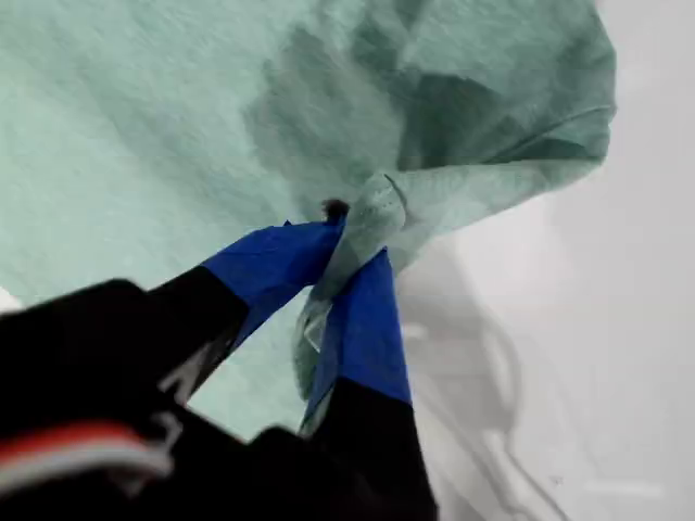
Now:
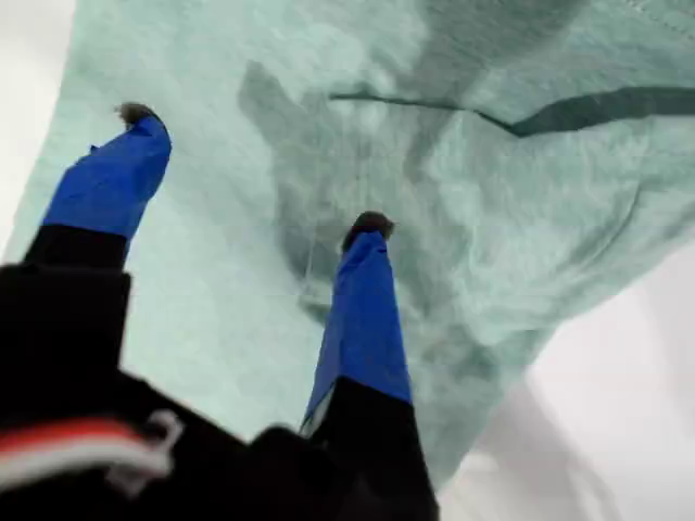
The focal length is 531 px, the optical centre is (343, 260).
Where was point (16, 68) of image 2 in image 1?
out of view
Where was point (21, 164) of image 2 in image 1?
out of view
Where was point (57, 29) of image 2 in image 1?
out of view
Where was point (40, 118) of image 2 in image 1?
out of view
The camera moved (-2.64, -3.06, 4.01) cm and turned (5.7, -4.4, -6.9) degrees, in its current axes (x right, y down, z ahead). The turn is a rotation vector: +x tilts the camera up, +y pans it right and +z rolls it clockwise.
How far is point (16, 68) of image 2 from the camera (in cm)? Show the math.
In image 1: out of view, so can't triangulate
Estimated depth ≈ 29.6 cm
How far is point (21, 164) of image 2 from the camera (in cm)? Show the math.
In image 1: out of view, so can't triangulate
Estimated depth ≈ 31.2 cm
